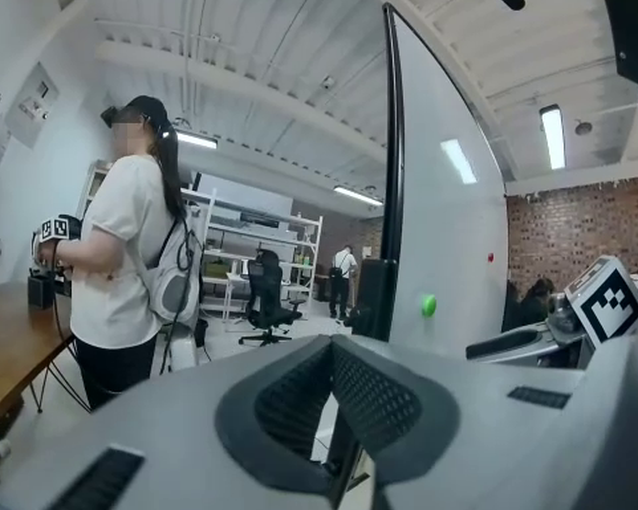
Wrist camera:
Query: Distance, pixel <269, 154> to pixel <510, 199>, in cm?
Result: Close to 466.9cm.
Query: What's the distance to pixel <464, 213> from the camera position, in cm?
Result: I'd estimate 39.5cm.
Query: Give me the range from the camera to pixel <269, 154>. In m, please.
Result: About 3.688m from the camera.
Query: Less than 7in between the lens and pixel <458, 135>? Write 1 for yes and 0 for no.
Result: 0
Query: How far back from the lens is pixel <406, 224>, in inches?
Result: Maybe 9.5in.
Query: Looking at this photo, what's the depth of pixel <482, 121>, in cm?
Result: Pixel <482, 121> sits about 176.4cm away.
